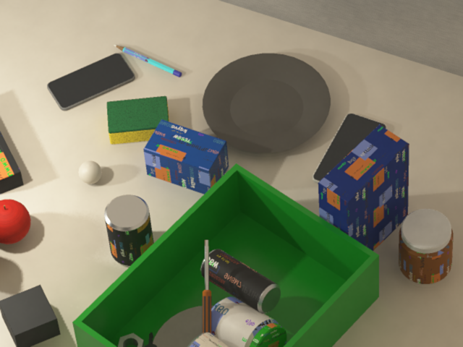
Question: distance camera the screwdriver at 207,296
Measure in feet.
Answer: Approximately 11.2 ft

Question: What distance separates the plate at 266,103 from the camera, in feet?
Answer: Approximately 12.5 ft

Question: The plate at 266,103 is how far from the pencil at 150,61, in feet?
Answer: Approximately 0.8 ft

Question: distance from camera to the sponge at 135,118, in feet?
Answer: Approximately 12.3 ft

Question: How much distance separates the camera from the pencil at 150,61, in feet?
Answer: Approximately 12.7 ft

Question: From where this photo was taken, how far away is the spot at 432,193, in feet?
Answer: Approximately 12.0 ft

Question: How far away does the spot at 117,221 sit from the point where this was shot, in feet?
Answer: Approximately 11.6 ft

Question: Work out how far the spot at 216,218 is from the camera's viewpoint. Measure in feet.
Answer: Approximately 11.8 ft

